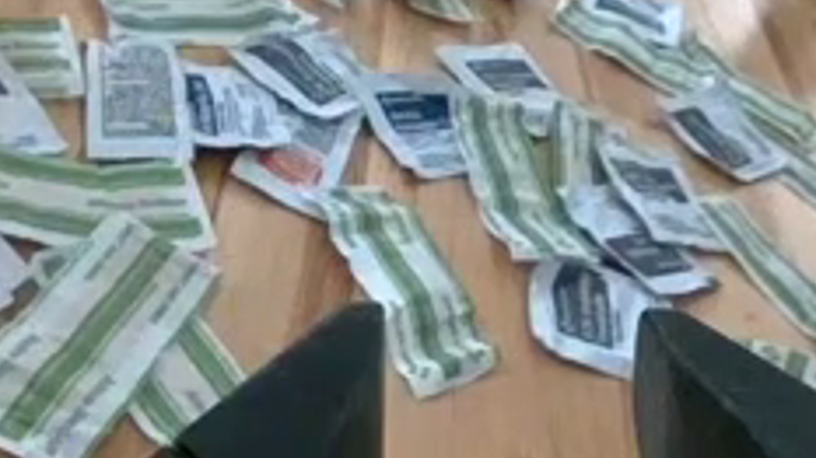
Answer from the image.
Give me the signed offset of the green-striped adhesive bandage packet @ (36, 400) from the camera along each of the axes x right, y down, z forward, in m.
-0.089, 0.052, 0.267
